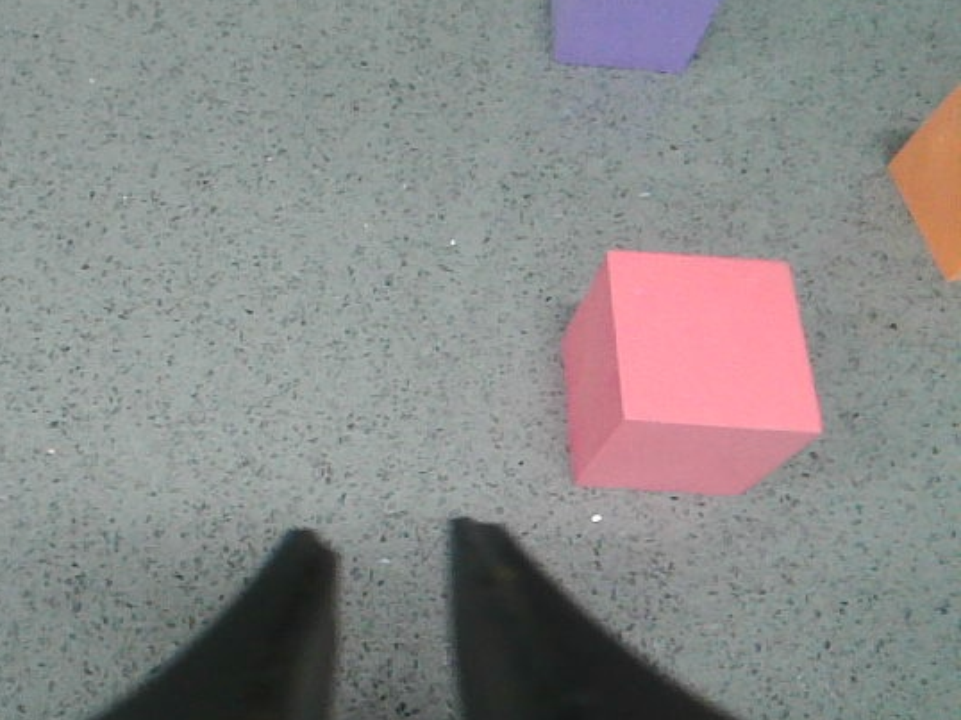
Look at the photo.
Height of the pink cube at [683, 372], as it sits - 6.0 cm
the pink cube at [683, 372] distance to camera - 26.2 cm
